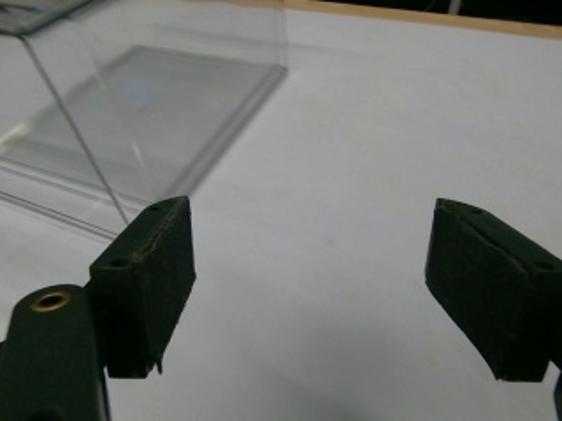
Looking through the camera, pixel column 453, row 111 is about 25.7 centimetres away.
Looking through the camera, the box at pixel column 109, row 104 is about 14.6 centimetres away.
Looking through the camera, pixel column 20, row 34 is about 11.0 centimetres away.
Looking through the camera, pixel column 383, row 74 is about 29.3 centimetres away.
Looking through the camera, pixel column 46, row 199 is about 22.2 centimetres away.
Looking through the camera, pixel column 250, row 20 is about 23.0 centimetres away.
